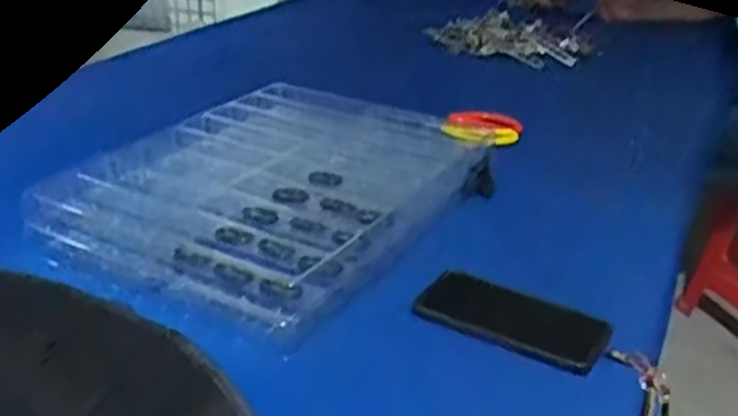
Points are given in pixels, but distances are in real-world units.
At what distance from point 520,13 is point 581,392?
4.027 feet

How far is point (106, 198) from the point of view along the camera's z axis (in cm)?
80.2

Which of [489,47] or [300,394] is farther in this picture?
[489,47]

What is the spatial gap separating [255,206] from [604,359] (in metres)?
0.368

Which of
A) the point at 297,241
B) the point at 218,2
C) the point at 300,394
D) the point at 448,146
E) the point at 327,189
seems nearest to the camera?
the point at 300,394

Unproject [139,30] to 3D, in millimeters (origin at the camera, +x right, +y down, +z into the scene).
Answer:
(-816, -633, 2737)

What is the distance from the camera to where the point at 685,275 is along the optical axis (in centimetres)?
190.5

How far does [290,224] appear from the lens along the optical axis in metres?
0.761

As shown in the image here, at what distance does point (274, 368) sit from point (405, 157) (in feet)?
1.215

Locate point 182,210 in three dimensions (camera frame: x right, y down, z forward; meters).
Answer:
(-0.187, 0.003, 0.770)

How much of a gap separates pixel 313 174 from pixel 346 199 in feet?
0.239

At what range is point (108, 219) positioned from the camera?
2.577ft

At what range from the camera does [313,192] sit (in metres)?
0.817

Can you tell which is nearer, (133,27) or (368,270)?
(368,270)

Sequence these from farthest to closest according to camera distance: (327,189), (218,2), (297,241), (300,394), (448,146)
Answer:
(218,2)
(448,146)
(327,189)
(297,241)
(300,394)

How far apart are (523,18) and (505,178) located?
688mm

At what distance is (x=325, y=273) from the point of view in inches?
27.20

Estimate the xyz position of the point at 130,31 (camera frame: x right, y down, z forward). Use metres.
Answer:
(-0.846, -0.628, 2.733)

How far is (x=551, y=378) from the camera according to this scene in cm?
64.5

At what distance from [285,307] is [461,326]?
0.509 feet

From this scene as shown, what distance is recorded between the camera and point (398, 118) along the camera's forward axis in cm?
100.3

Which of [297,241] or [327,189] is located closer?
[297,241]

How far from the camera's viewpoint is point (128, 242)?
750 millimetres
